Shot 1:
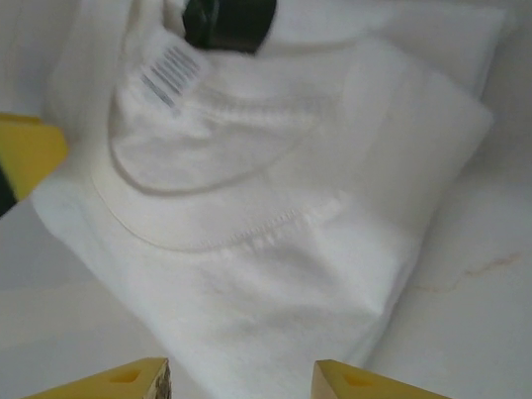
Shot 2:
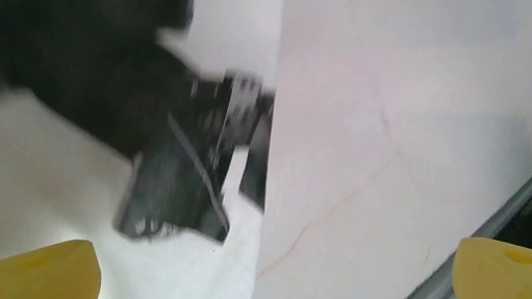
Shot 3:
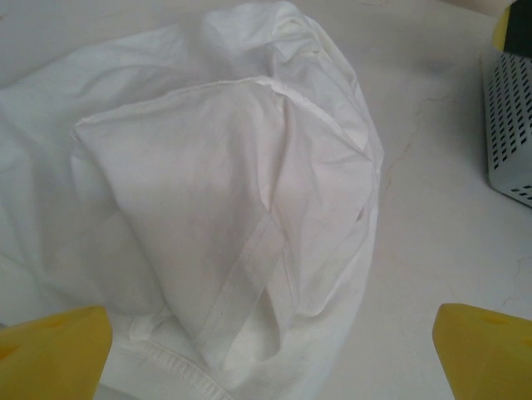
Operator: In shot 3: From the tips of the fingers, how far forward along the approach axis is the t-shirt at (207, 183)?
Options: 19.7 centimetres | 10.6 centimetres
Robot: 10.6 centimetres
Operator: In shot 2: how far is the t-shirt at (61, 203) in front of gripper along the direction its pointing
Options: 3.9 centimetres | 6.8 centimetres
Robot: 3.9 centimetres
